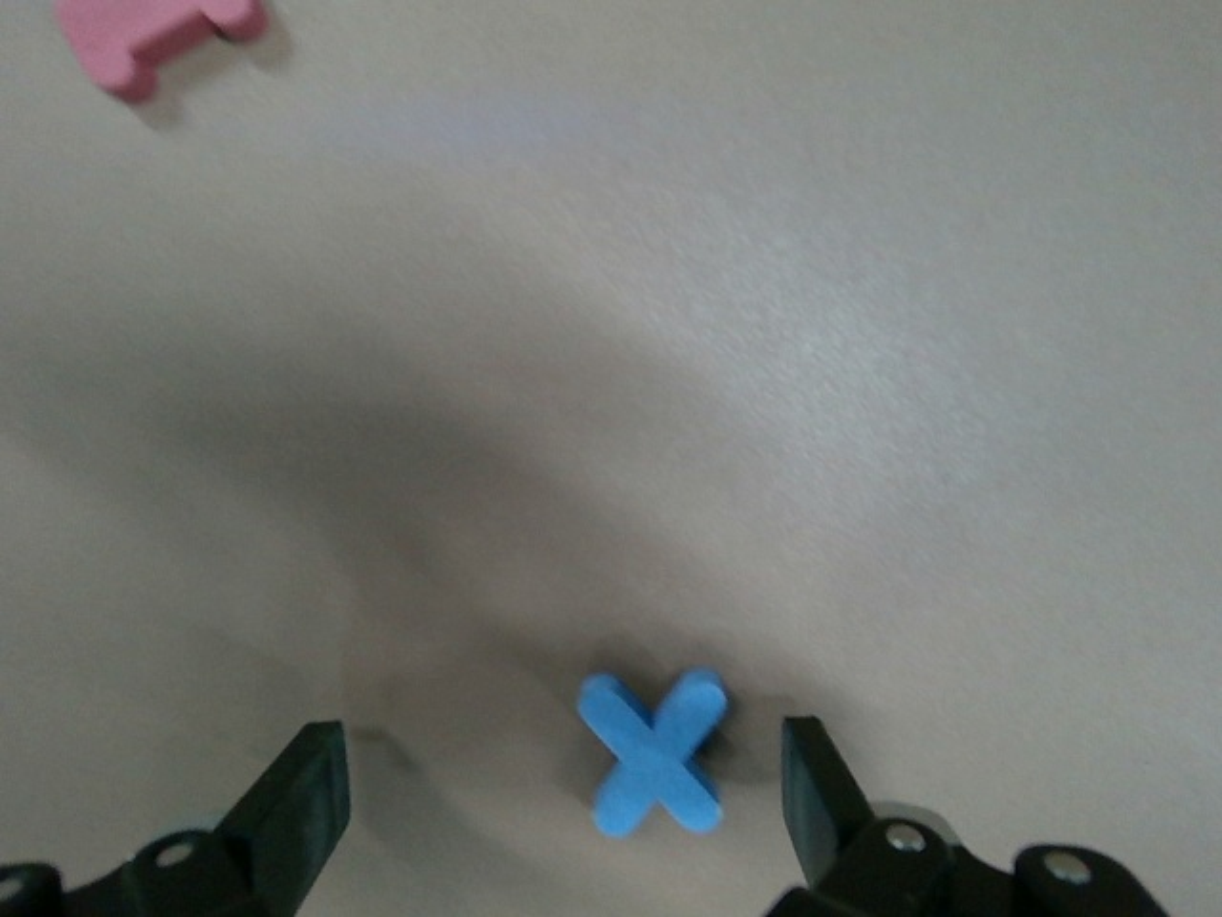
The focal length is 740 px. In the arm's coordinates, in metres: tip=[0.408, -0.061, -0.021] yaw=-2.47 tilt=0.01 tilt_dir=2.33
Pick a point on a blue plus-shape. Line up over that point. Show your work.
Blue plus-shape: at (655, 746)
Where the gripper would land: (567, 730)
Gap right in the image ≈ 0.018 m
Gap up in the image ≈ 0.007 m, ignoring height (the point only appears below the landing spot because of the viewpoint)
Image right, in the arm's axes = (cos(yaw), sin(yaw)) = (cos(-2.47), sin(-2.47)) = (-0.783, -0.622)
Image up, in the arm's axes = (-sin(yaw), cos(yaw)) = (0.622, -0.783)
Move = gap right * image right + gap up * image up = 0.018 * (-0.783, -0.622) + 0.007 * (0.622, -0.783) = (-0.010, -0.017) m
New position = tip + move = (0.408, -0.061) + (-0.010, -0.017) = (0.398, -0.078) m
Distance to move = sqrt((-0.010)^2 + (-0.017)^2) = 0.01972 m
Lined up already (within 0.02 m)? 0.01972 < 0.02, so yes
